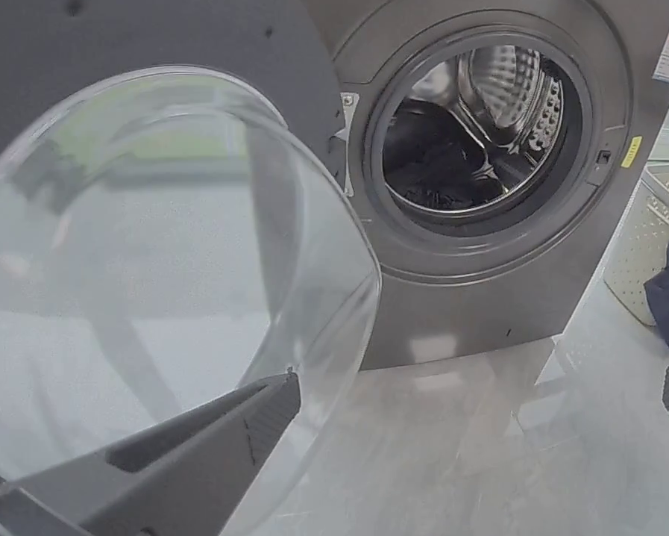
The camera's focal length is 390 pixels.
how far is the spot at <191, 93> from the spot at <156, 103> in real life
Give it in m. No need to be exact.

0.02 m.

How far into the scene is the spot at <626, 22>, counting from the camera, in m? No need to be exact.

0.31 m.

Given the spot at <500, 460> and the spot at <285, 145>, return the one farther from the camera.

The spot at <500, 460>.

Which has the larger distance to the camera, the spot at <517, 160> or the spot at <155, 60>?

The spot at <517, 160>.

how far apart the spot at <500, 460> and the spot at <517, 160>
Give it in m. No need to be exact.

0.59 m.

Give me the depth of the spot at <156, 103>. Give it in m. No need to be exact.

0.19 m.

